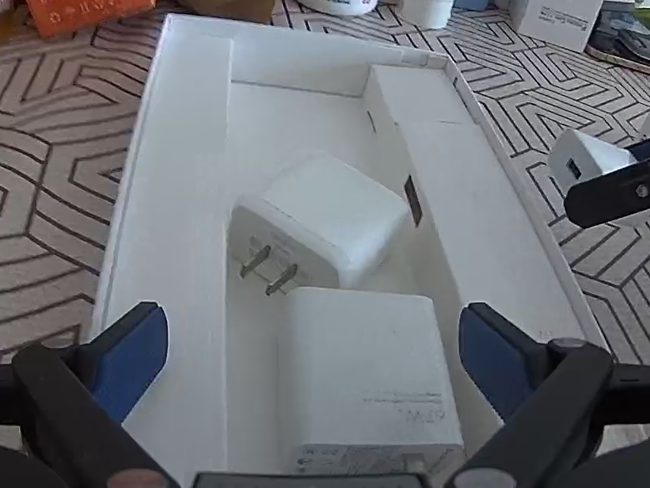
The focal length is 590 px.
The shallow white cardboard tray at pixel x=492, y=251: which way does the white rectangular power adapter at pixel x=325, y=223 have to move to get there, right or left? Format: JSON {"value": "right"}
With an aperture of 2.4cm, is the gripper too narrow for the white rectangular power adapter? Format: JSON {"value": true}
